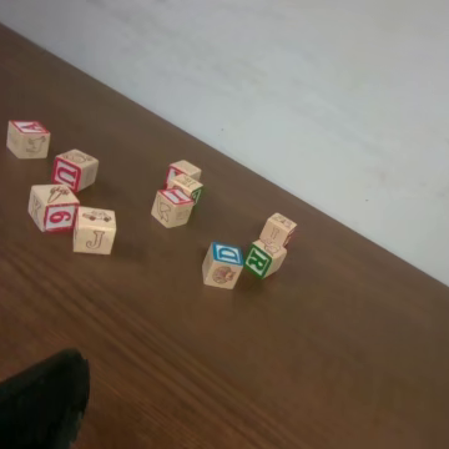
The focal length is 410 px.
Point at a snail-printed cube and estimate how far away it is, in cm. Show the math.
Location: (54, 205)
Endpoints: (29, 208), (77, 208)
Size in the image = 77 - 29 = 48 px
Physical size ≈ 4.2 cm
Distance = focal length · physical size / size in the image = 410 · 4.2 / 48 = 35.9 cm
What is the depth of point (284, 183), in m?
0.664
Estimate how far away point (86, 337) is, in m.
0.286
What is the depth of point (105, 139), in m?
0.550
